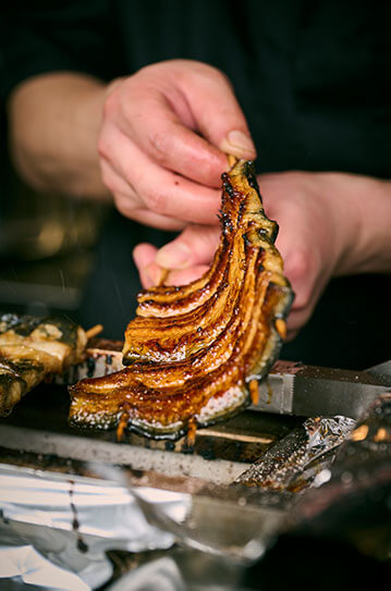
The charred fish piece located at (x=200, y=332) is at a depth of 52.5cm.
